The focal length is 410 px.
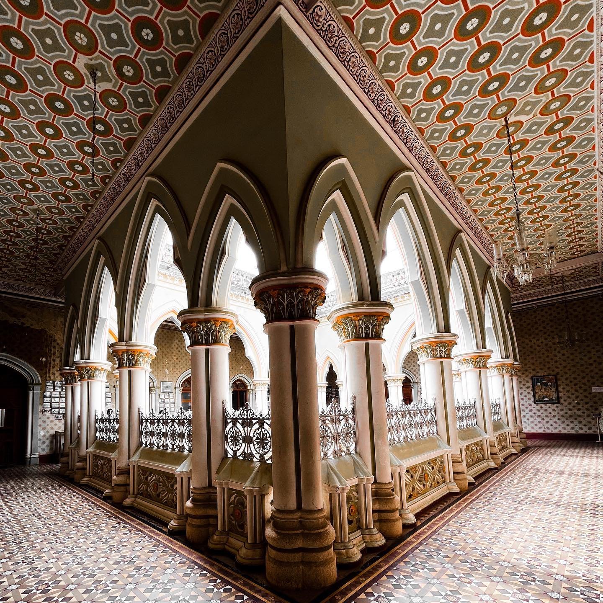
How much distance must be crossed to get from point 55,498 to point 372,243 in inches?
239

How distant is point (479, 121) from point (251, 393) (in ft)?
47.8

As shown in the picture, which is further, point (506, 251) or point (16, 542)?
point (506, 251)

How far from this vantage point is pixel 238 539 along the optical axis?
11.9 feet

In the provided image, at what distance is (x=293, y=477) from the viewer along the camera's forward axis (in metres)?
3.18

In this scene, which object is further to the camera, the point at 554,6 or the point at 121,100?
the point at 121,100

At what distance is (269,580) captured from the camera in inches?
118

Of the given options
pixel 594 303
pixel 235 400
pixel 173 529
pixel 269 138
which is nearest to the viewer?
pixel 269 138

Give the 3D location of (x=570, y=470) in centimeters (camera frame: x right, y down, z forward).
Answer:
(474, 298, 732)

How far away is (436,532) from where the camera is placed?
4039 mm

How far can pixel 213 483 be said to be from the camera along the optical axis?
13.2ft

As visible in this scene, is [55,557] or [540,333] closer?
[55,557]

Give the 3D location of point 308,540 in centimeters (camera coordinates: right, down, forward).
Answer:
(5, 174, 302)

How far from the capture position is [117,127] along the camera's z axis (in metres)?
5.04

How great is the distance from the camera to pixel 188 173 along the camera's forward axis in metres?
4.70

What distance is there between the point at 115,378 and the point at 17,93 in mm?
10172

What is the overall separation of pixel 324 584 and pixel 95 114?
202 inches

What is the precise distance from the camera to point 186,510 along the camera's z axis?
4.11 metres

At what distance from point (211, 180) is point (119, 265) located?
3.03m

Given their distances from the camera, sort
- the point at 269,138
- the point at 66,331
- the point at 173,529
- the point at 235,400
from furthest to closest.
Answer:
1. the point at 235,400
2. the point at 66,331
3. the point at 173,529
4. the point at 269,138

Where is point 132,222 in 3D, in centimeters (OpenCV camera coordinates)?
(-242, -114, 593)

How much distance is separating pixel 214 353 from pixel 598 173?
667 cm

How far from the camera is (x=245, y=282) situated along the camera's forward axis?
42.0 feet
